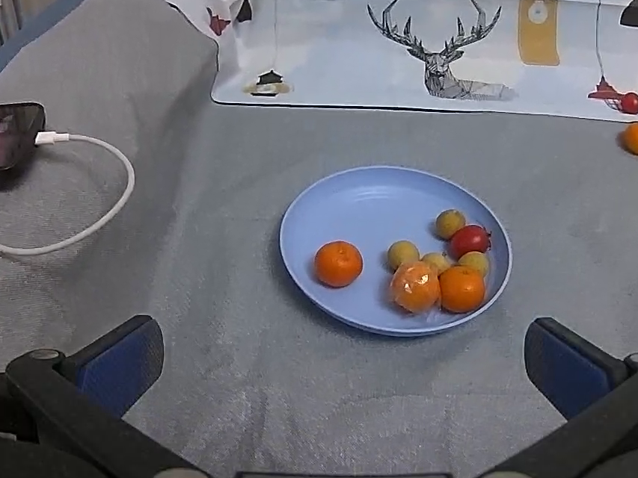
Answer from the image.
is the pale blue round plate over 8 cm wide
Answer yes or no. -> yes
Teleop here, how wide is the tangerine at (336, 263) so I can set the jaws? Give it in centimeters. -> Just about 3.7 cm.
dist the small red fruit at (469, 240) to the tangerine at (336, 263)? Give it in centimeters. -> 11.8 cm
